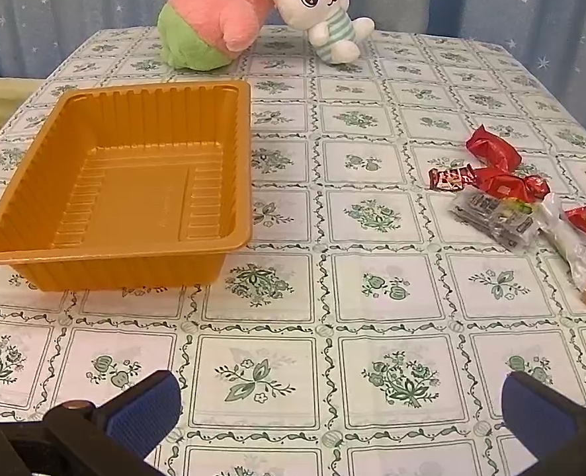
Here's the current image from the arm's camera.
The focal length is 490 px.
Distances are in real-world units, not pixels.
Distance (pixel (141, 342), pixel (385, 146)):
14 inches
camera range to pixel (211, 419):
12 inches
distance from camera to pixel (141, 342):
14 inches
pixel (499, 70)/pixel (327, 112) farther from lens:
pixel (499, 70)
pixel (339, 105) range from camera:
24 inches
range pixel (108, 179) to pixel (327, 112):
11 inches
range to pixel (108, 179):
19 inches
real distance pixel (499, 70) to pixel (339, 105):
13 inches
